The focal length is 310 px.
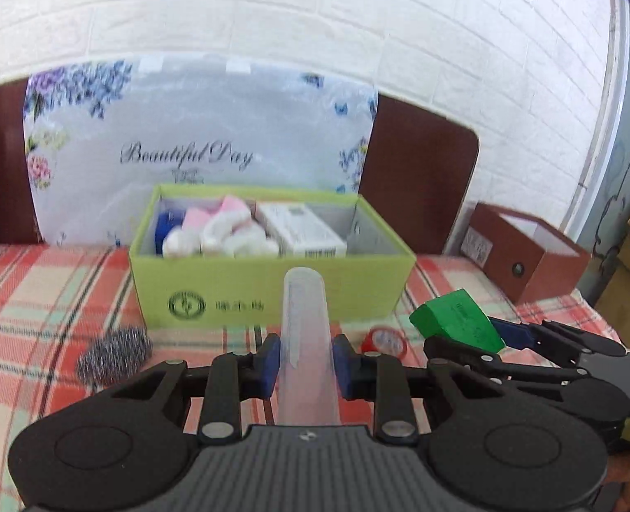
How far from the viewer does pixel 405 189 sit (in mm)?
457

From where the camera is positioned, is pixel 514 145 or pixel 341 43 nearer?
pixel 341 43

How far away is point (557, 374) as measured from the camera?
0.410 feet

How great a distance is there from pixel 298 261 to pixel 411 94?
12.71 inches

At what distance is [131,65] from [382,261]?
37.0 centimetres

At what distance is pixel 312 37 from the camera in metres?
0.324

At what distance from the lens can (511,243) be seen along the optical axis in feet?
1.470

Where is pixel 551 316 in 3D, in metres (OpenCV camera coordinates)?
(0.448, 0.109, 0.441)

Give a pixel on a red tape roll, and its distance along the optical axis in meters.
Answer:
(384, 340), 0.309 meters

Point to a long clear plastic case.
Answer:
(305, 329)

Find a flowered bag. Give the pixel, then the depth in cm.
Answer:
(196, 152), 34.7 cm

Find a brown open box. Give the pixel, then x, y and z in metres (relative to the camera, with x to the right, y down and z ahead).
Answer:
(526, 255), at (0.349, -0.003, 0.419)

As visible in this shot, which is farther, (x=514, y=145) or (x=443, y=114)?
(x=514, y=145)

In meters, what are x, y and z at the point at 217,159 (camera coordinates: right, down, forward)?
(-0.123, -0.122, 0.359)

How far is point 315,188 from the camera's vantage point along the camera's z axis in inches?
16.42

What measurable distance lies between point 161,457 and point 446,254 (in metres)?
0.611

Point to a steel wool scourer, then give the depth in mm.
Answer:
(114, 356), 195 mm

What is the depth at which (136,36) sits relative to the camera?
259mm

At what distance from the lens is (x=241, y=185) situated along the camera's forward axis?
15.20 inches

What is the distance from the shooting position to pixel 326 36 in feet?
1.072

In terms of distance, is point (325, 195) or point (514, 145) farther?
point (514, 145)

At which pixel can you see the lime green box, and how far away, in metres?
(270,292), 0.283 metres

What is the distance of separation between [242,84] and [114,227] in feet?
0.856
